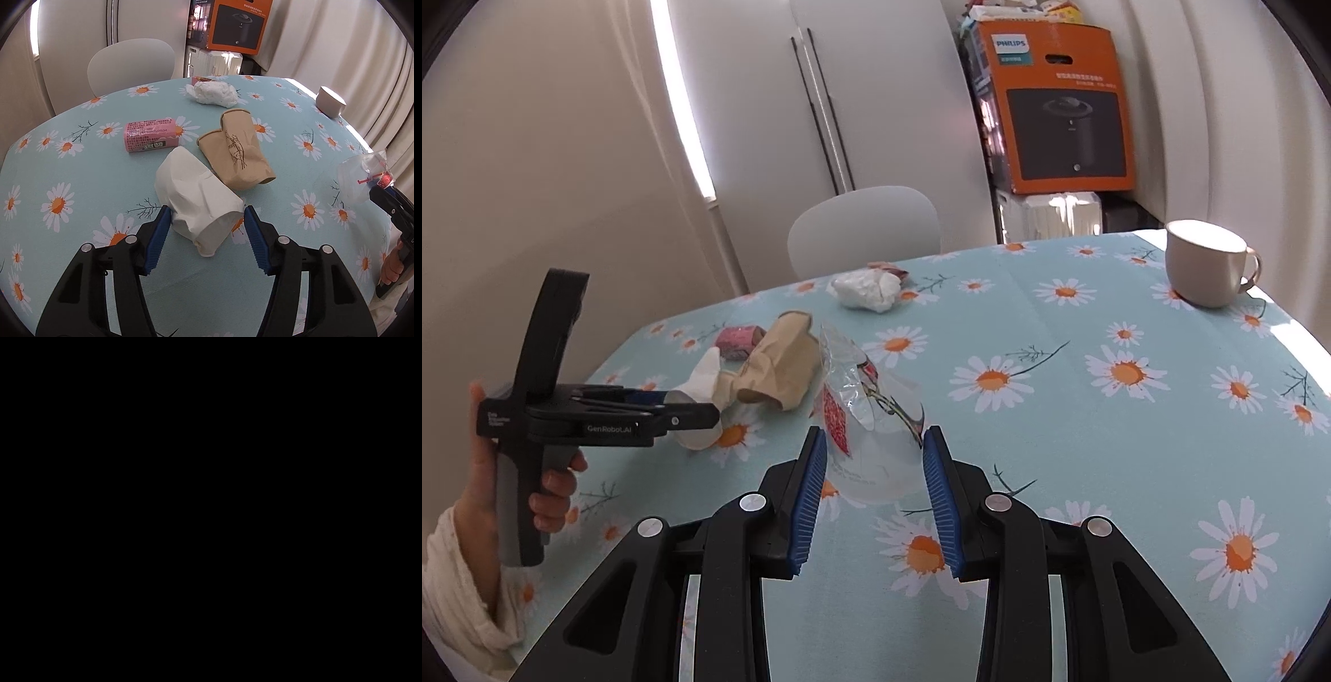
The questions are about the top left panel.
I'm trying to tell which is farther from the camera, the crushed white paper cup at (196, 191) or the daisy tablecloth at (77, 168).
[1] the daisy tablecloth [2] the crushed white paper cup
[1] the daisy tablecloth
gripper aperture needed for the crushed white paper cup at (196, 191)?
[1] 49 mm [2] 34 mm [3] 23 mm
[1] 49 mm
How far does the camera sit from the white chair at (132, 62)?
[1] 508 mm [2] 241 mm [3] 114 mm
[1] 508 mm
